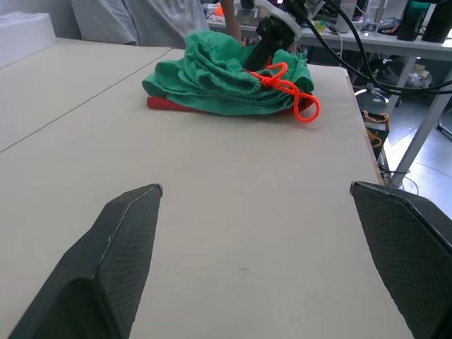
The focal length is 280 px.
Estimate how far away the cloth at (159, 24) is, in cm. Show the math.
Actual size ≈ 37.0 cm
Opposite edges: (78, 24), (207, 24)
Size in pixels = 207 - 78 = 129 px
Depth = focal length * actual size / size in pixels = 280 * 37.0 / 129 = 80.3 cm
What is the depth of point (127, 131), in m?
0.342
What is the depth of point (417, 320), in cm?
6.7
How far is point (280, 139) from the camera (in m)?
0.341
